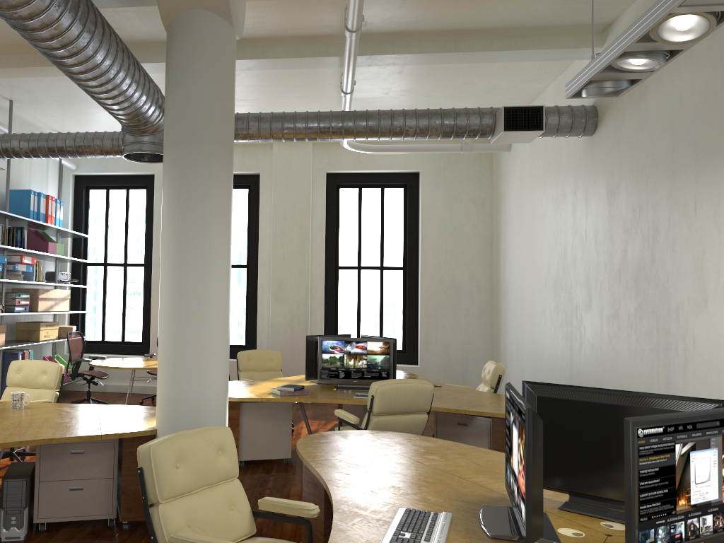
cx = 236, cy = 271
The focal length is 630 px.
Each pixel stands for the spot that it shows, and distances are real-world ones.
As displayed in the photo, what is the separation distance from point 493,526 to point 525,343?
6.70 meters

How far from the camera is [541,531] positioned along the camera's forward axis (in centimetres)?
231

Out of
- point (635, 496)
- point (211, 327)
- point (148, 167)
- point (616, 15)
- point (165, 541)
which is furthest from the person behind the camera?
point (148, 167)

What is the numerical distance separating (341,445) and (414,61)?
4520 mm

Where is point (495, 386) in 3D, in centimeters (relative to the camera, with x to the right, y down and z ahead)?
(293, 130, 708)

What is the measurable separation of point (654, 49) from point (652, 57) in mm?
61

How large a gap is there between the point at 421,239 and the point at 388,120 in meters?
4.31

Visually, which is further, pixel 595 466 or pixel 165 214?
pixel 165 214

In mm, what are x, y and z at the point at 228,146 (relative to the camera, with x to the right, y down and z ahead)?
(-63, -896, 4501)

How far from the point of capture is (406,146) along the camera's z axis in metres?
9.64

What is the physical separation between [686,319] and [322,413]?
5432mm

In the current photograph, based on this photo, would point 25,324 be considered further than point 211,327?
Yes

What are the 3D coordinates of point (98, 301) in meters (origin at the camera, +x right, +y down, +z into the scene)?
(-3.74, 0.81, 16.97)

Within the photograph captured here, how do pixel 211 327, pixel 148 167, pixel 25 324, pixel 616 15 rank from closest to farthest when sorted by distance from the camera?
pixel 211 327 → pixel 616 15 → pixel 25 324 → pixel 148 167

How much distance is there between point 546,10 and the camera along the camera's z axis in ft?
19.3

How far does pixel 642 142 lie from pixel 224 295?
157 inches

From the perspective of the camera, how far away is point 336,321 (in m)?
11.0

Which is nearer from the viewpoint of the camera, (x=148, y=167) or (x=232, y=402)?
(x=232, y=402)

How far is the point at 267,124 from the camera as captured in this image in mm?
6871

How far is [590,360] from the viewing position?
6485 millimetres

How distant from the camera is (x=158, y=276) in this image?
1120 cm

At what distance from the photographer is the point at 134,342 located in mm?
11525

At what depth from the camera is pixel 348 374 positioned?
6.76m
